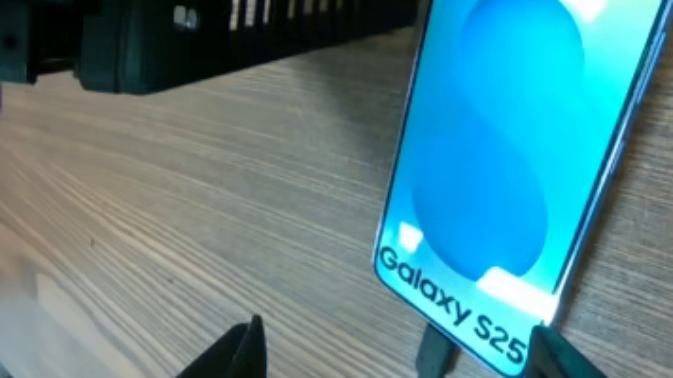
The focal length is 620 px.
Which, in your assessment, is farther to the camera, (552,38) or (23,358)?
(23,358)

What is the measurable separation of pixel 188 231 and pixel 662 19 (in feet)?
0.89

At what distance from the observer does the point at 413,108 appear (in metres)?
0.20

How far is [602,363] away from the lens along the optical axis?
183mm

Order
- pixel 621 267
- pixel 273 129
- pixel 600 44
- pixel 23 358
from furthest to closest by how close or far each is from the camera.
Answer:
pixel 23 358 > pixel 273 129 > pixel 621 267 > pixel 600 44

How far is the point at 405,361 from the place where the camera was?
247 millimetres

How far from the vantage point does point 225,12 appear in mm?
157

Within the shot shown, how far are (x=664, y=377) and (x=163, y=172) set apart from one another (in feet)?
0.88

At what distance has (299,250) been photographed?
278 mm

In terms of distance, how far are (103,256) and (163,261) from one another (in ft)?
0.29

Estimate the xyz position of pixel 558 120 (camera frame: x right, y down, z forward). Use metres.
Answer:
(0.061, -0.019, 0.162)

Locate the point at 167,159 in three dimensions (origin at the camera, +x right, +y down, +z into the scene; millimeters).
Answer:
(-91, -17, 344)

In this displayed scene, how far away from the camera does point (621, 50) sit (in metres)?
0.14

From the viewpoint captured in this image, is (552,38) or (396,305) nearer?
(552,38)

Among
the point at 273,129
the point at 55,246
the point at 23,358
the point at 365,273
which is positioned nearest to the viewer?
the point at 365,273

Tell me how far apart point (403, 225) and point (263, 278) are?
11.0 centimetres

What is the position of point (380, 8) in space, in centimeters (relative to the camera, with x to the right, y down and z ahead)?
(1.3, -5.2, 17.3)

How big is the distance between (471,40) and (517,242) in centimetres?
6.2

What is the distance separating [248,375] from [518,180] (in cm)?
11.3

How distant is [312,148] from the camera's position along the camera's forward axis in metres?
0.25

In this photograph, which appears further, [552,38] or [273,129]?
[273,129]

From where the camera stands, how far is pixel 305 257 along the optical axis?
276mm

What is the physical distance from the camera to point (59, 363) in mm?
582
